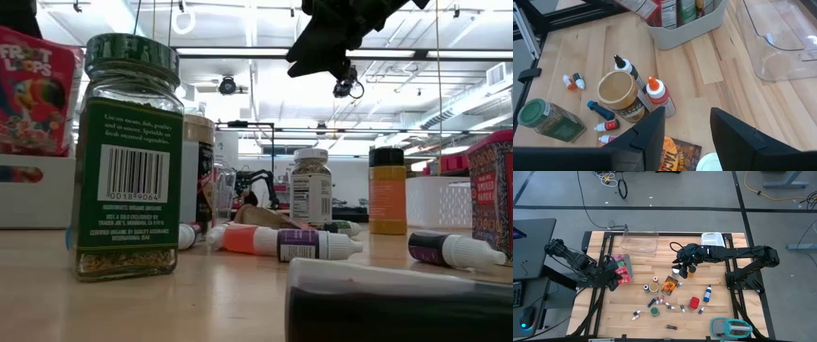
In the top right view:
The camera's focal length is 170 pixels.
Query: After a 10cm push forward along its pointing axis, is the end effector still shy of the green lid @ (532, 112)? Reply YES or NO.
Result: YES
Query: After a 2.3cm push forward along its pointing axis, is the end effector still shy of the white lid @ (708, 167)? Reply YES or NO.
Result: YES
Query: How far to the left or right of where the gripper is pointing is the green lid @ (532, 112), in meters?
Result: Something like 0.232m left.
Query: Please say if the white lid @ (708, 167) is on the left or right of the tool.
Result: Easy: right.
